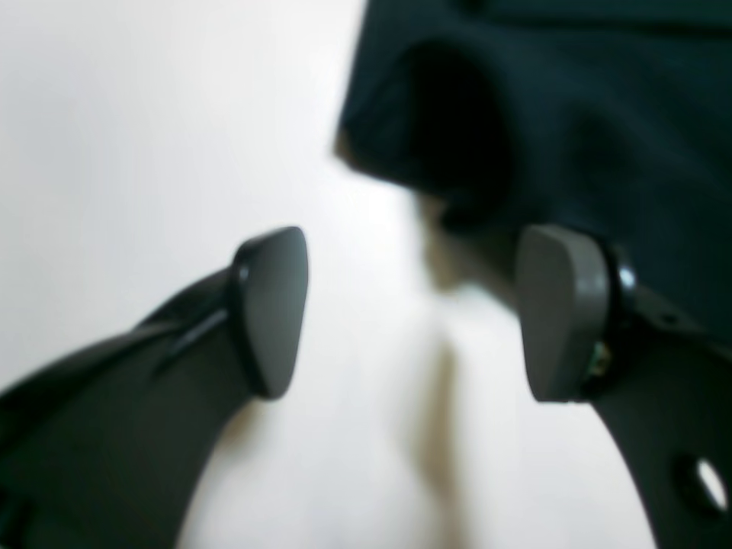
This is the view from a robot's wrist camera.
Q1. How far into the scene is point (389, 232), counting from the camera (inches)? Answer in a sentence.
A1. In camera coordinates, point (389, 232) has a depth of 6.6 in.

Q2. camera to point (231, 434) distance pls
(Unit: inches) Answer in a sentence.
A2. Point (231, 434) has a depth from the camera of 6.3 in.

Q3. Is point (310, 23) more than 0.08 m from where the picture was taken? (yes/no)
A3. yes

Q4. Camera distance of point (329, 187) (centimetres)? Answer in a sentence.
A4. The z-distance from the camera to point (329, 187) is 17.0 cm.

